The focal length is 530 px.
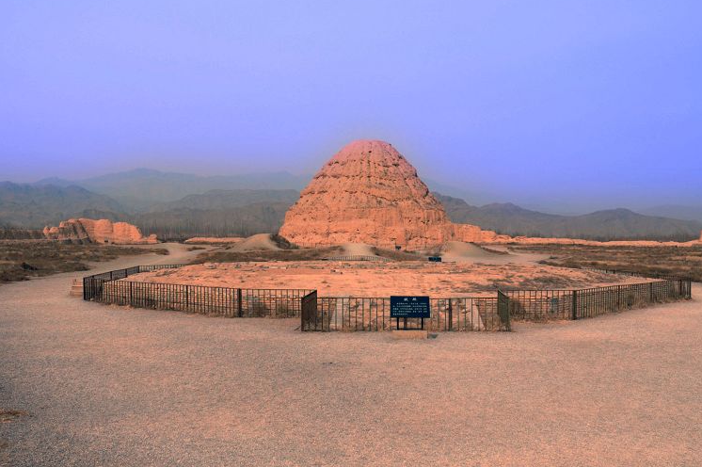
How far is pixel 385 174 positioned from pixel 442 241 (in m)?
12.1

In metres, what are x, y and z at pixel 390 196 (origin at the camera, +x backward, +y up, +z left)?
(-70.85, 4.84, -5.16)

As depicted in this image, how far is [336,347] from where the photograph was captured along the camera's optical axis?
494 inches

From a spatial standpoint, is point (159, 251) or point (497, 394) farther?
point (159, 251)

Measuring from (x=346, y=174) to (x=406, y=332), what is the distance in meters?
60.0

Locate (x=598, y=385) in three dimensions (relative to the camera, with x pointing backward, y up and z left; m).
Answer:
(-9.43, -2.73, -4.44)

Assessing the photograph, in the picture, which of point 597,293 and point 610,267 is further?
point 610,267

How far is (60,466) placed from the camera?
5.86 m

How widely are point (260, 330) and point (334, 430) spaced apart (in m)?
7.90

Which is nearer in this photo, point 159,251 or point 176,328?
point 176,328

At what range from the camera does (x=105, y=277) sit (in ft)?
98.8

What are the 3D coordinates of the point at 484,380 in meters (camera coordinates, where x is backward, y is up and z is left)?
(-9.74, -2.73, -2.47)

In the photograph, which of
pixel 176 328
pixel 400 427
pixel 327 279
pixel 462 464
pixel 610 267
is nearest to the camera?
pixel 462 464

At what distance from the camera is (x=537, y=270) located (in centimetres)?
2929

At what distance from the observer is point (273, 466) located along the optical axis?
6002 millimetres

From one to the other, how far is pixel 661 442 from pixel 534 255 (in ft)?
208

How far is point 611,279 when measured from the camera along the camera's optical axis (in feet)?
93.0

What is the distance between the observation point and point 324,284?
22.5 m

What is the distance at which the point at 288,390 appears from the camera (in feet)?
29.8

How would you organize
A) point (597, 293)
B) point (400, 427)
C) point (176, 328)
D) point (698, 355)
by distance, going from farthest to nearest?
point (597, 293) > point (176, 328) > point (698, 355) > point (400, 427)

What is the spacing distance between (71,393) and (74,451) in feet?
9.25

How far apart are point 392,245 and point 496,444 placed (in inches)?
2381

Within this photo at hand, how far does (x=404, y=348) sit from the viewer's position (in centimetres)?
1249
